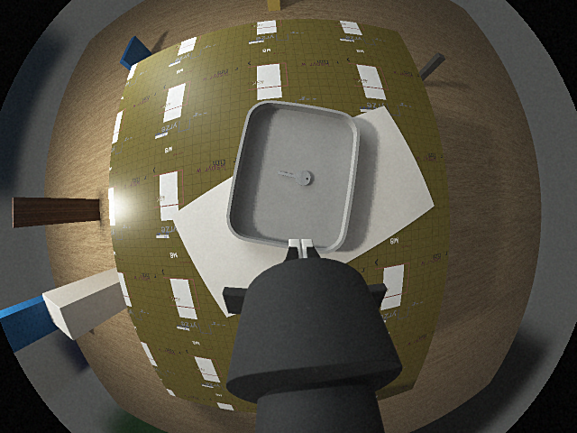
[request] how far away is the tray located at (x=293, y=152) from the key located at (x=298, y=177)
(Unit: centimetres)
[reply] Looks like 4.9 cm.
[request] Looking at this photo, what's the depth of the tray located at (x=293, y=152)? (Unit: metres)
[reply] Around 0.335 m.
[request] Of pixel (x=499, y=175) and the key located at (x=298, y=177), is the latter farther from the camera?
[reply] Nope
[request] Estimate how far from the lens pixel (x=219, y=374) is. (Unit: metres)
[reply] That's 0.366 m.
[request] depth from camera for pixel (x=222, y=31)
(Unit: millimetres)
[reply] 328 mm, roughly.
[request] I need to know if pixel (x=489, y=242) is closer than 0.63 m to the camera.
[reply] Nope
